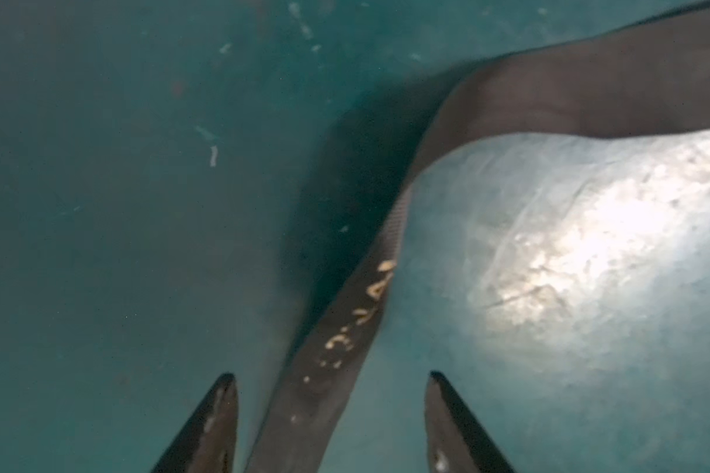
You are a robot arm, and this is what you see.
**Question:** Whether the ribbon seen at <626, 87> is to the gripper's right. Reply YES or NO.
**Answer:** YES

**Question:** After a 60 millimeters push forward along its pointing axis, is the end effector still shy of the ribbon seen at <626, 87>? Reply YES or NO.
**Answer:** NO

